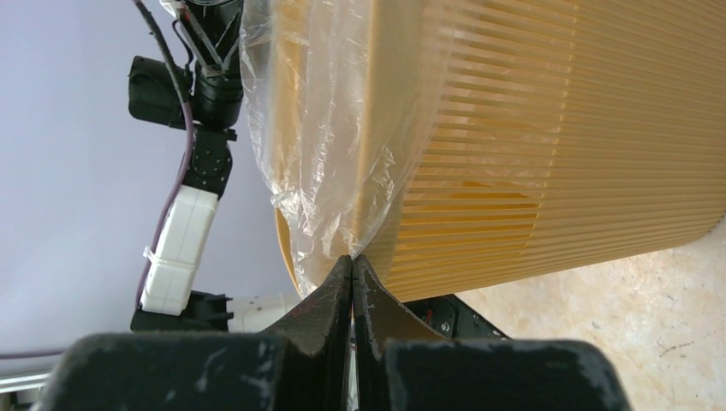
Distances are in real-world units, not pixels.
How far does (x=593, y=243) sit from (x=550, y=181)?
65 millimetres

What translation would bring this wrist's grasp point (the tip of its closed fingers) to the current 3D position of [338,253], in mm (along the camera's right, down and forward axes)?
(-6, -2, 4)

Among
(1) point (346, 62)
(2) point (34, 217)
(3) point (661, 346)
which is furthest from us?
(2) point (34, 217)

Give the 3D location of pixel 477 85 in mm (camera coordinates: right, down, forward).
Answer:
(49, -53, 158)

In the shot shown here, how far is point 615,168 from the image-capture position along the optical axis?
20.4 cm

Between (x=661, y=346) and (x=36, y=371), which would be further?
(x=36, y=371)

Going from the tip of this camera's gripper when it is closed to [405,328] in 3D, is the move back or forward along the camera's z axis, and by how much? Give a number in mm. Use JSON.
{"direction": "back", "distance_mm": 71}

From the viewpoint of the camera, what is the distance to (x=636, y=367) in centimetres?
33.3

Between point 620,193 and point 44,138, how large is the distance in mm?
867

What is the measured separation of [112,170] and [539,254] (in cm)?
78.7

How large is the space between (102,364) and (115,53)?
0.828m

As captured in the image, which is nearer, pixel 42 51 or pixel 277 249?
pixel 42 51

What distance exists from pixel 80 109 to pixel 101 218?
0.212m

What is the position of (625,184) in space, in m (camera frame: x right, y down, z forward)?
(0.151, -0.014, 0.212)

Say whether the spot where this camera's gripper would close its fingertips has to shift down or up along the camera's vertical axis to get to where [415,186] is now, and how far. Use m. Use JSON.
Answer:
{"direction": "up", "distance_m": 0.030}

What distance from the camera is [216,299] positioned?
1.799 feet

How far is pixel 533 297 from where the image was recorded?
1.456 feet

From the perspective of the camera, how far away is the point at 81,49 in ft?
2.140

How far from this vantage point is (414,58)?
140mm

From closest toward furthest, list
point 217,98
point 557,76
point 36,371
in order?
point 557,76, point 217,98, point 36,371

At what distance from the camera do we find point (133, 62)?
15.79 inches

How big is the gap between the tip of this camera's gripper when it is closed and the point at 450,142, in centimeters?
6.5

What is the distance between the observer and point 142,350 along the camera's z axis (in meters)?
0.033

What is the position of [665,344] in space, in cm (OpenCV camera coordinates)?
(25.7, 11.6, 31.1)

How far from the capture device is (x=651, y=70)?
195 millimetres

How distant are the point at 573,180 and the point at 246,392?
0.204 m
